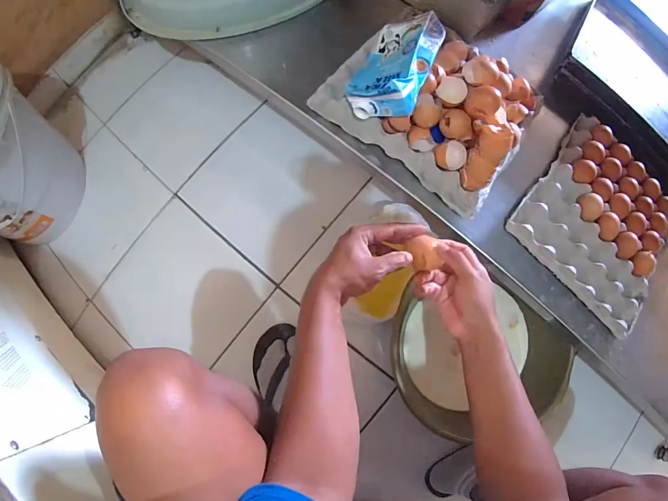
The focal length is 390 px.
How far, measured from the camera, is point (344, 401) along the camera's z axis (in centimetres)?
40.0

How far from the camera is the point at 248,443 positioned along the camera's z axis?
0.335 metres

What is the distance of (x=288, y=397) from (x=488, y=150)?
1.308ft

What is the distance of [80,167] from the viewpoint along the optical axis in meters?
0.808

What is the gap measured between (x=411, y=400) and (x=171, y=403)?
0.417 metres

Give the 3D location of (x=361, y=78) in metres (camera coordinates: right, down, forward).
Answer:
(0.039, -0.263, 0.557)

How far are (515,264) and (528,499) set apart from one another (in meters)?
0.363

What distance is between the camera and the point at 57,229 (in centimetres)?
75.0

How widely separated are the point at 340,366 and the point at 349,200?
0.437 metres

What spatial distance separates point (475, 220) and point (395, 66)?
264 mm

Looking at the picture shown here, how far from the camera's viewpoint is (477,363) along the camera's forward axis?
43.3 cm

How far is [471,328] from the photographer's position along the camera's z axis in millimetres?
448

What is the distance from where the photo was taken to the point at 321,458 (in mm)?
352

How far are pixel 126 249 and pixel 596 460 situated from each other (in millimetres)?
1245

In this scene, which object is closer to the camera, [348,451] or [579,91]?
[348,451]

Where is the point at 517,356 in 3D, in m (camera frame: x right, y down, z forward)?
(0.370, 0.216, 0.713)

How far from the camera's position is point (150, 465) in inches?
9.88

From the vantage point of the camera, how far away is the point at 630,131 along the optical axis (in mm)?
583

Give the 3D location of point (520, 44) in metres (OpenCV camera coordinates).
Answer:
(0.468, -0.534, 0.820)
